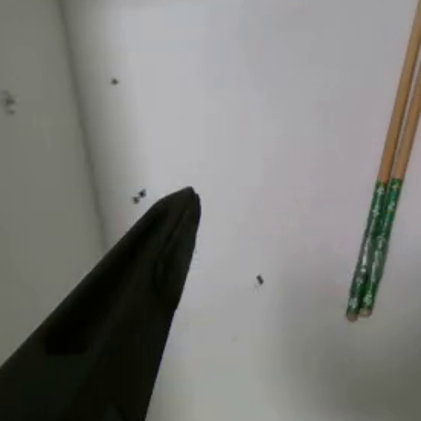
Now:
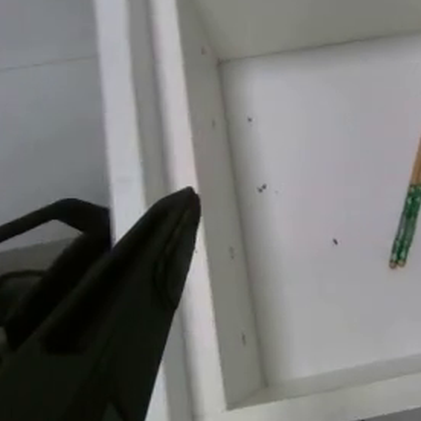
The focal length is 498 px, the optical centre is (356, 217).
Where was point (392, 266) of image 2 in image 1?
[351, 317]
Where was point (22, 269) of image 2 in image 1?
out of view
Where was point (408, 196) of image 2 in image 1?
[374, 202]
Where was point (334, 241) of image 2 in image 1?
[259, 280]
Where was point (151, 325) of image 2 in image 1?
on the gripper
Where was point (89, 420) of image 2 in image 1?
on the gripper
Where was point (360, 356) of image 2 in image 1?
out of view
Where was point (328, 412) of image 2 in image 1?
out of view
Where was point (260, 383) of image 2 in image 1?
out of view
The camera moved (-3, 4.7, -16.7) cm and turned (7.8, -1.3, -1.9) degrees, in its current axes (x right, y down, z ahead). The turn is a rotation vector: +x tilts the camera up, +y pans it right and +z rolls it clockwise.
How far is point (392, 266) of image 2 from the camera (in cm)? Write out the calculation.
Same point in image 1: (351, 317)
Lens distortion: small
Without the rotation = (351, 317) rotated by (-7.8, 1.3, 1.9) degrees = (358, 390)
Parallax in y = 390 − 266 = 124 px
Pixels from centre = 390 − 217 = 173 px
Depth = (focal length × move down − pixels from centre × move ahead) / parallax = (498 × 4.7 − 173 × (-16.7)) / 124 = (2340.6 − (-2889.1)) / 124 = 5229.7 / 124 = 42.2 cm
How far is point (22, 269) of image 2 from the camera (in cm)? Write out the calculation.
Same point in image 1: out of view, so can't triangulate
Depth ≈ 53.3 cm
